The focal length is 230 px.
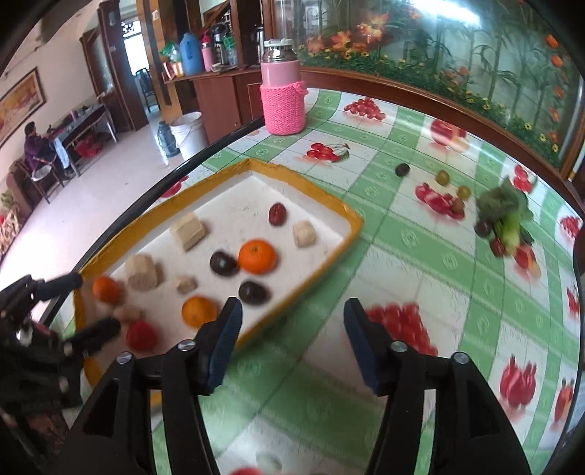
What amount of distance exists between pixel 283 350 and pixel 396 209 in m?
0.214

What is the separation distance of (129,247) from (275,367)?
21.9cm

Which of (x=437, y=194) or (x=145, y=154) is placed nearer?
(x=437, y=194)

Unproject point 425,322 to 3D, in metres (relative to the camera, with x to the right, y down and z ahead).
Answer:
(0.128, 0.075, 0.177)

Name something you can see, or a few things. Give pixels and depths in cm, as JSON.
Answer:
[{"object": "tablecloth", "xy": [399, 234], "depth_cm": 23.9}, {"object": "jar sleeve", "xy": [283, 110], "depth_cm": 34.2}]

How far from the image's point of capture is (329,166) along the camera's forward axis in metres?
0.319

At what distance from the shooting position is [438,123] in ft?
1.080

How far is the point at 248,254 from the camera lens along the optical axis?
20.2 cm

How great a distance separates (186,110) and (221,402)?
2.174 m

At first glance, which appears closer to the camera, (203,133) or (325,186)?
(325,186)

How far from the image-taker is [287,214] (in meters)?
0.262

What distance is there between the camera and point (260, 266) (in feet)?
0.661

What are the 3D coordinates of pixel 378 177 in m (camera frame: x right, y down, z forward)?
(0.130, -0.099, 0.304)

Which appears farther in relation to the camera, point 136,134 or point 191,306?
point 136,134

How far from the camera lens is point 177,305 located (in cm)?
20.0

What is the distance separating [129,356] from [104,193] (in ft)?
8.132

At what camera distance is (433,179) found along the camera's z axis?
0.302m

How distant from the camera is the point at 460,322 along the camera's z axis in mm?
171
